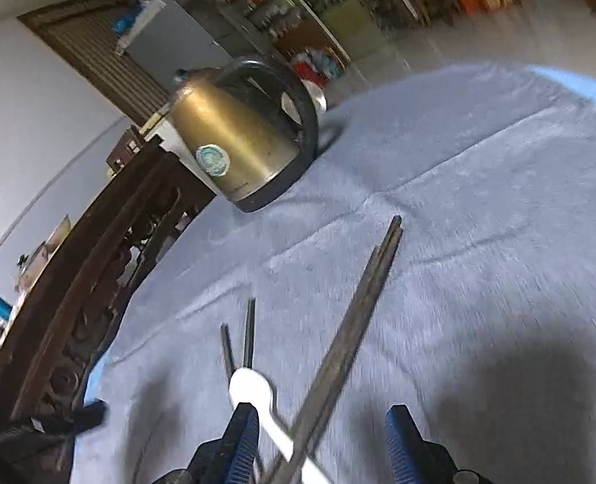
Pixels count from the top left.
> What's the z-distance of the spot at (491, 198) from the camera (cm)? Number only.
23.1
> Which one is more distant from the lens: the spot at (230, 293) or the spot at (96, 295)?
spot at (96, 295)
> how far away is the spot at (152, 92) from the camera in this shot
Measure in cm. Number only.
269.4
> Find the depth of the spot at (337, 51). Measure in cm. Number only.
409.7
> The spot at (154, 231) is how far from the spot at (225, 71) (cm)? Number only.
53.5
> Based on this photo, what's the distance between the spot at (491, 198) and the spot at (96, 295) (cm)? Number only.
71.0
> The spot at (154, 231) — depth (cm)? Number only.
84.7
